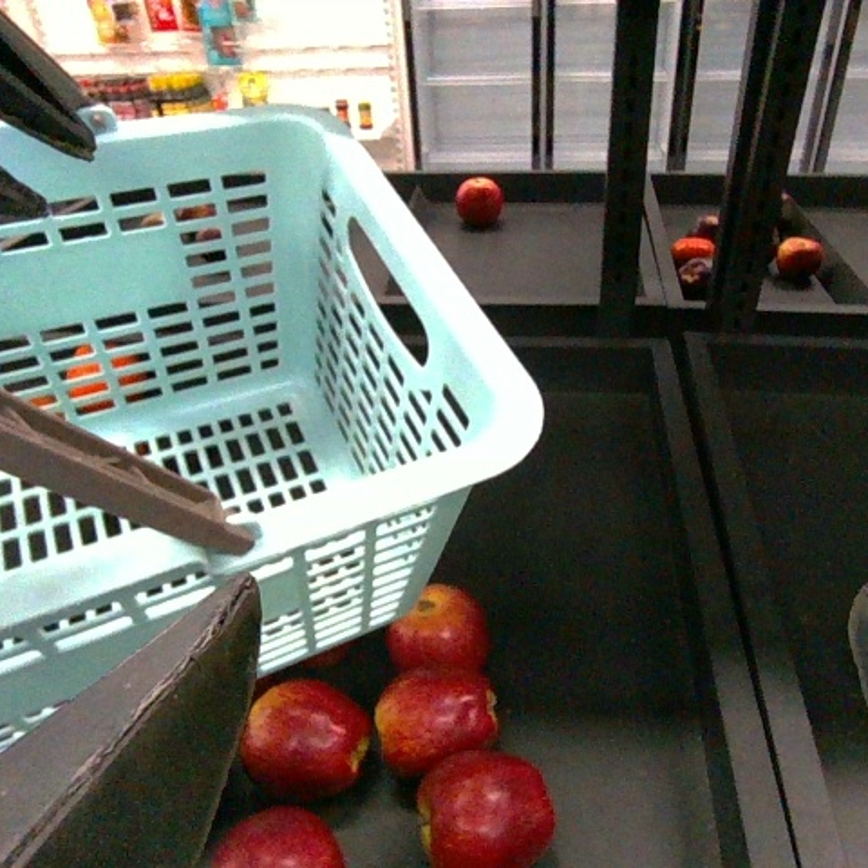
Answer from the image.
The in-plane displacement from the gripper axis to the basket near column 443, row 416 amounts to 34 mm to the left and 91 mm down.
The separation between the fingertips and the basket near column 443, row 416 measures 246 mm.
